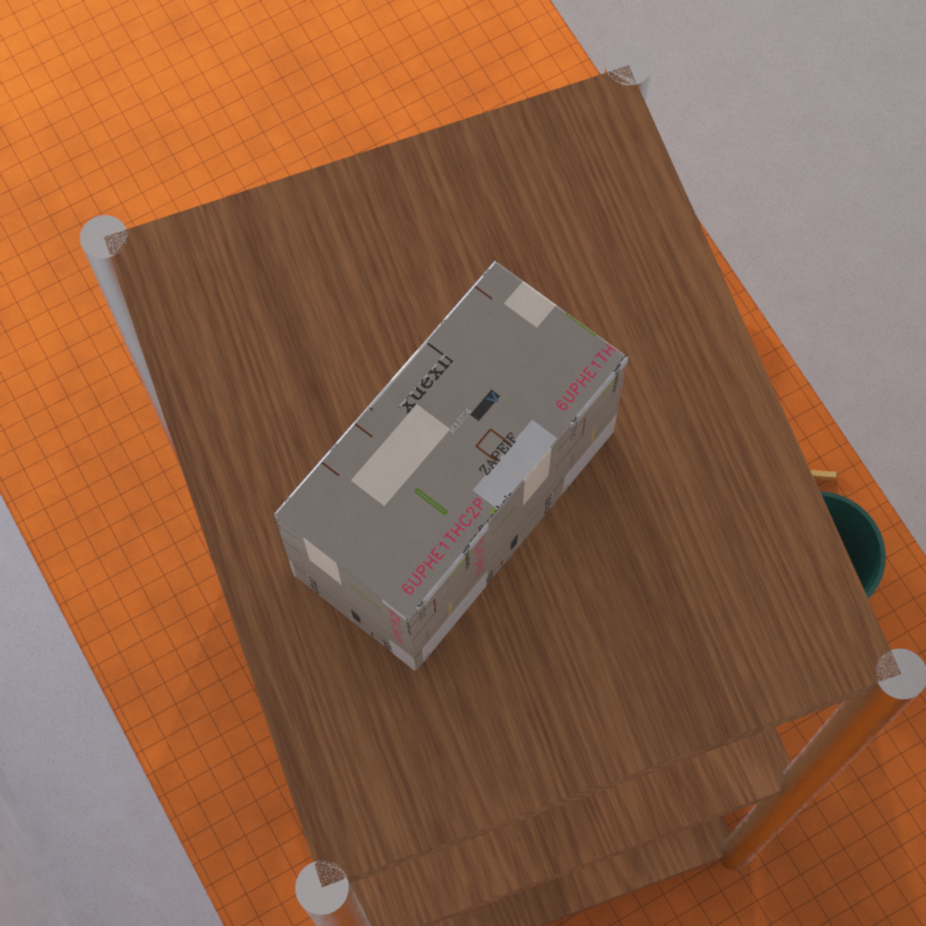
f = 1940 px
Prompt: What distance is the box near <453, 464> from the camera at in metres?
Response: 0.69 meters

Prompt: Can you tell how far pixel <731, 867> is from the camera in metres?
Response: 1.21 meters

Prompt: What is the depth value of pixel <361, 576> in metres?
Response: 0.67 meters

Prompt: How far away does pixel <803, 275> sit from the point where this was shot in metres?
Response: 2.10 meters

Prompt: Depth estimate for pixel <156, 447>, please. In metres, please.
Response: 1.32 meters

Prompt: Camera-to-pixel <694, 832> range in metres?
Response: 1.21 meters

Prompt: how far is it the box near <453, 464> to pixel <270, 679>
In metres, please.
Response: 0.12 meters

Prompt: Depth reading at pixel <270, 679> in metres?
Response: 0.74 meters

